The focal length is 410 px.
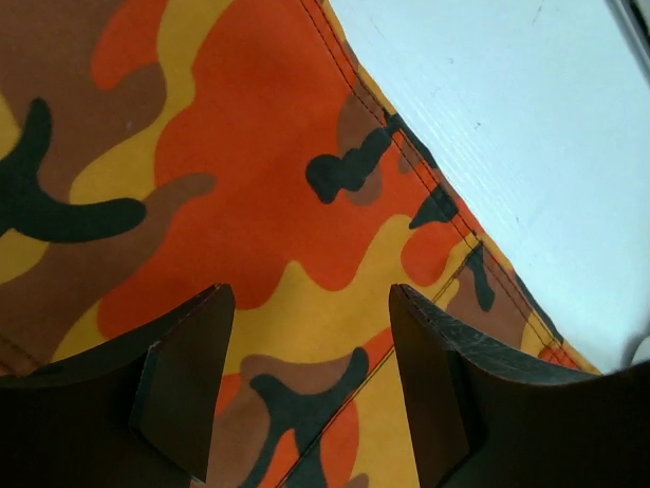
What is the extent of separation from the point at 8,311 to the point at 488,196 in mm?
236

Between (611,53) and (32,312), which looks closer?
(32,312)

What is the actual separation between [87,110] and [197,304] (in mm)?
88

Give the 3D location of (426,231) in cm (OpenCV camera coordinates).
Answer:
(5.4, -0.7, 22.0)

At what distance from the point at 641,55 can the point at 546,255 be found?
0.613 ft

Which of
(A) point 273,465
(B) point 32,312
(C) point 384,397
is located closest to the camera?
(B) point 32,312

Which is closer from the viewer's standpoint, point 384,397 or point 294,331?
point 294,331

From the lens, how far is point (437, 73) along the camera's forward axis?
0.225m

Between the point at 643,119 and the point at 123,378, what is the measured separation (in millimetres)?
394

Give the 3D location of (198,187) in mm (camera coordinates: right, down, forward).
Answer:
(-51, -23, 167)

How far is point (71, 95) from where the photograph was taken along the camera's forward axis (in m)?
0.146

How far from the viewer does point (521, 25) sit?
256 mm

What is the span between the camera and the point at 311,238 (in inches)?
7.42

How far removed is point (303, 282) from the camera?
0.187 metres

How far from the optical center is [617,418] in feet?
0.125

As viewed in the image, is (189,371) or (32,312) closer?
(189,371)

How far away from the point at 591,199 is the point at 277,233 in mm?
237

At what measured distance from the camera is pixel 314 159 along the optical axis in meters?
0.189

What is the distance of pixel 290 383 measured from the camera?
18.7 centimetres

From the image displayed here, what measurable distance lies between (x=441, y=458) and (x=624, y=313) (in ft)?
0.994

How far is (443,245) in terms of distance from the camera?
226 mm

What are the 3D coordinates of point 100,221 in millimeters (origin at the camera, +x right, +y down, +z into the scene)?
(-83, -8, 152)

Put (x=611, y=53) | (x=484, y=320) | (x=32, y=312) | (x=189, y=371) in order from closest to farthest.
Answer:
(x=189, y=371) → (x=32, y=312) → (x=484, y=320) → (x=611, y=53)
